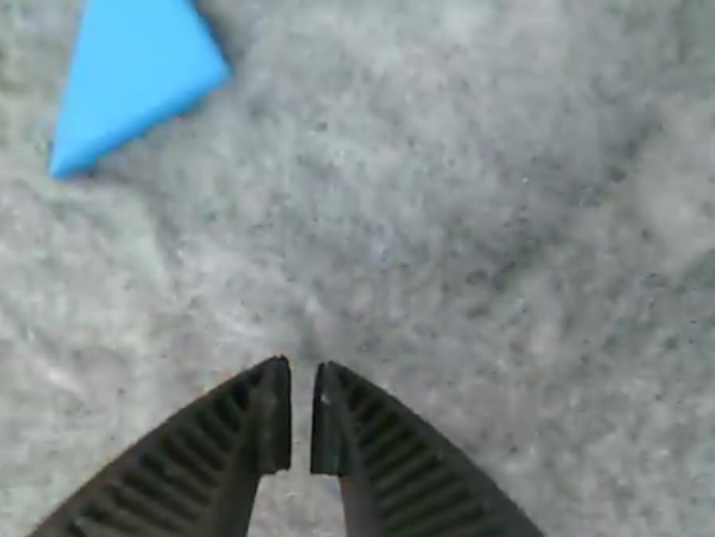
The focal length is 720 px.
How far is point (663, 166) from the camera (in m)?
0.136
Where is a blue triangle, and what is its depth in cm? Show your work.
Pixel: (136, 45)
Edges: (78, 30), (226, 63)
Span in pixels = sqrt((226 - 78)^2 + (63 - 30)^2) = 152 px
Physical span: about 2.4 cm
Depth = focal length * physical span / span in pixels = 720 * 2.4 / 152 = 11.4 cm
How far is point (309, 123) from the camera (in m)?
0.129
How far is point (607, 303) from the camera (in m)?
0.139
